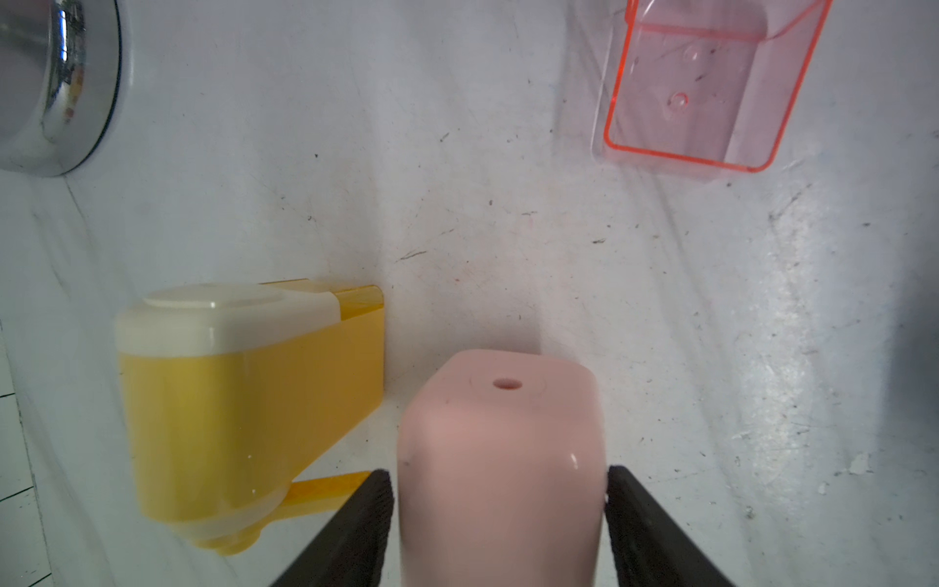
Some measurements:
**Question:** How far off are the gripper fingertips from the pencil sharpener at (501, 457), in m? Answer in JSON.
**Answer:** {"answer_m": 0.030}

